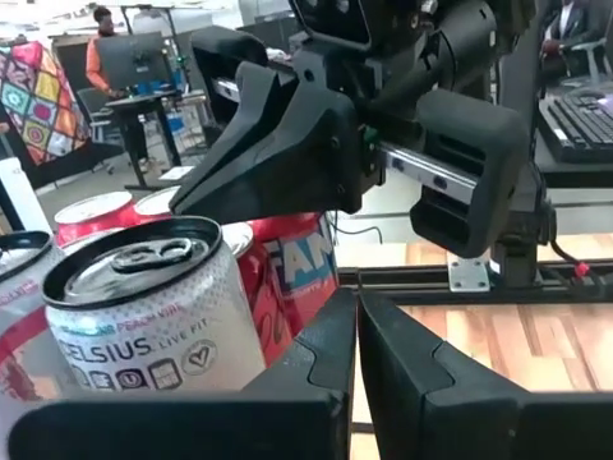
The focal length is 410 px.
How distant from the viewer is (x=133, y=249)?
13.6 centimetres

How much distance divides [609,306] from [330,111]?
50.7cm

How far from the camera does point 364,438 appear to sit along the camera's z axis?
39.6 centimetres

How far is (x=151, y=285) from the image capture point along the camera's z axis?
0.114m

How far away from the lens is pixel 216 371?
0.412 feet

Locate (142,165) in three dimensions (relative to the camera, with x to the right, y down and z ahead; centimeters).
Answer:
(-168.8, -66.4, 430.1)

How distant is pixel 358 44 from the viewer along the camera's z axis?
0.182m

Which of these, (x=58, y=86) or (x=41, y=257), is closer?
(x=41, y=257)

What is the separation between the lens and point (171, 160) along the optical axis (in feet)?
14.838

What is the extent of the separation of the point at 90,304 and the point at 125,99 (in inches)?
159.57

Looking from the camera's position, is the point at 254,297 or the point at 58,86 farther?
the point at 58,86

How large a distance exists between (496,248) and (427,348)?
0.514m

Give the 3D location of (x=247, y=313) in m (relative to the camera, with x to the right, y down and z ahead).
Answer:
(-0.020, 0.028, 0.141)

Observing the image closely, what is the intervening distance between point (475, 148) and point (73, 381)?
16.9 cm

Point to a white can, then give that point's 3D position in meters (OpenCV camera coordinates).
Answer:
(155, 320), at (-0.040, 0.024, 0.111)

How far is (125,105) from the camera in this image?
365.0cm

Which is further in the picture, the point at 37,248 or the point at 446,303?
the point at 446,303

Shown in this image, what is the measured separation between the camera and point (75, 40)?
4.722m
